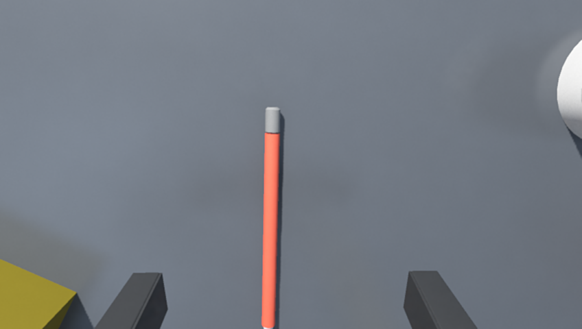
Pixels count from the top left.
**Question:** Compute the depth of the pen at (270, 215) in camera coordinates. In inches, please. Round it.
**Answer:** 7 inches

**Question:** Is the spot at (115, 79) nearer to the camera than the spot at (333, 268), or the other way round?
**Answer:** The spot at (115, 79)

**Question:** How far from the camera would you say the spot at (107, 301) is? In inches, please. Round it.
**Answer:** 8 inches

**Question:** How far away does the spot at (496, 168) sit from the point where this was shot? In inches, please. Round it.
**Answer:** 8 inches

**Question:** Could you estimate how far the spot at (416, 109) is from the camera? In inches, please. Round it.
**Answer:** 7 inches

